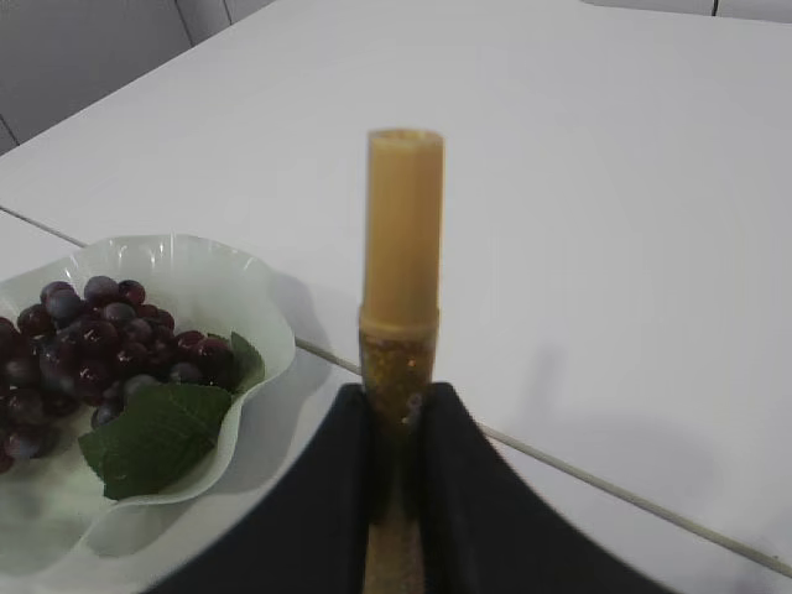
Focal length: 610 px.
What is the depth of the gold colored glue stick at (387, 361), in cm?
10.3
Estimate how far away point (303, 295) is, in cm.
42.7
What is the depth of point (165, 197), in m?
0.55
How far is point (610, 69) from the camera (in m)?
0.60
